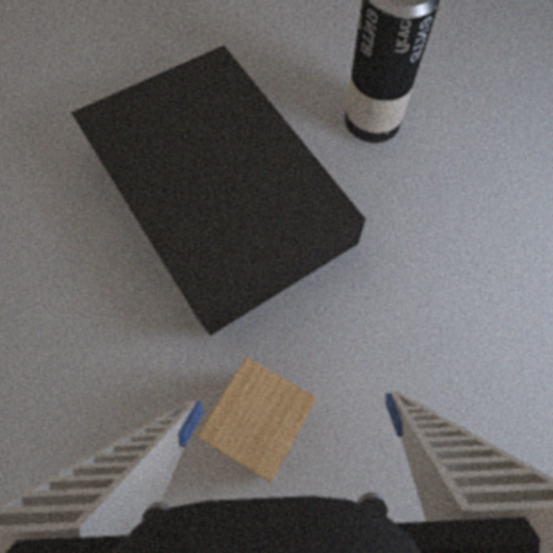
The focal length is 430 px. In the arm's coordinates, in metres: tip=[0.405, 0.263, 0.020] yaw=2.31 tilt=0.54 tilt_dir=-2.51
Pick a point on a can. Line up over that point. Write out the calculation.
Can: at (386, 64)
Going straight down, the gripper lands at: (294, 421)
Offset right in the image ≈ 0.076 m
Offset up in the image ≈ 0.245 m
Image right, in the arm's axes = (cos(yaw), sin(yaw)) = (cos(2.31), sin(2.31)) = (-0.674, 0.739)
Image up, in the arm's axes = (-sin(yaw), cos(yaw)) = (-0.739, -0.674)
Move = offset right × image right + offset up × image up = 0.076 × (-0.674, 0.739) + 0.245 × (-0.739, -0.674) = (-0.232, -0.109) m
Target = tip + move = (0.405, 0.263) + (-0.232, -0.109) = (0.173, 0.154) m
Length of the move = √((-0.232)² + (-0.109)²) = 0.256 m
Lined up before the move (within 0.02 m)? 0.256 ≥ 0.02, so no
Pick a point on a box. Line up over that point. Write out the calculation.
Box: at (219, 185)
Going straight down, the gripper lands at: (294, 421)
Offset right in the image ≈ -0.051 m
Offset up in the image ≈ 0.175 m
Image right, in the arm's axes = (cos(yaw), sin(yaw)) = (cos(2.31), sin(2.31)) = (-0.674, 0.739)
Image up, in the arm's axes = (-sin(yaw), cos(yaw)) = (-0.739, -0.674)
Move = offset right × image right + offset up × image up = -0.051 × (-0.674, 0.739) + 0.175 × (-0.739, -0.674) = (-0.095, -0.156) m
Target = tip + move = (0.405, 0.263) + (-0.095, -0.156) = (0.310, 0.107) m
Length of the move = √((-0.095)² + (-0.156)²) = 0.183 m
Lined up before the move (within 0.02 m)? 0.183 ≥ 0.02, so no
